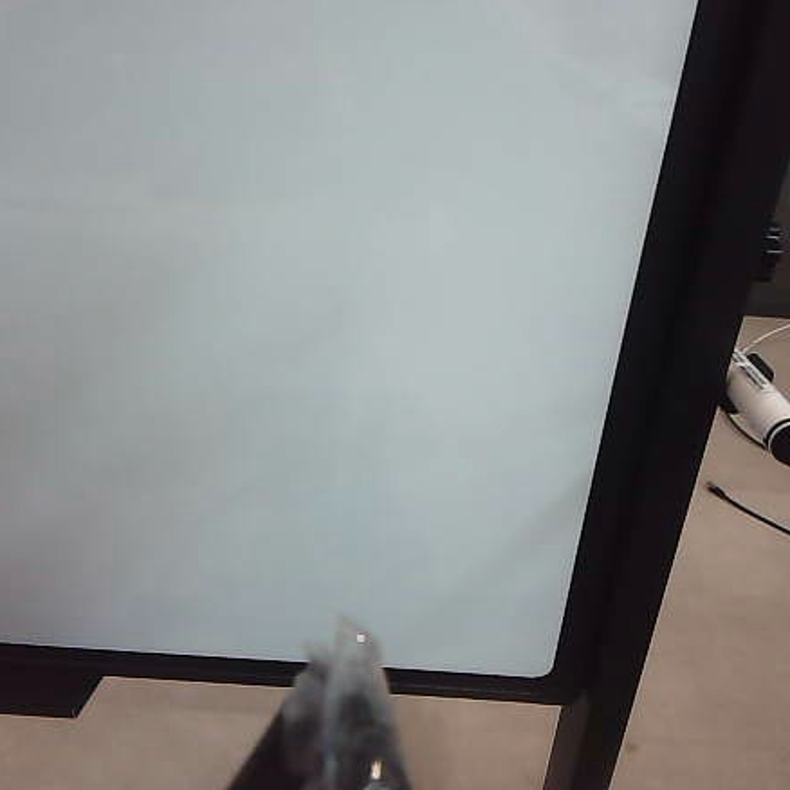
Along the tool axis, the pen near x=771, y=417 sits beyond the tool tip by 16cm.
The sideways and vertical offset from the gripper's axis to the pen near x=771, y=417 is 12cm to the right and 8cm down.
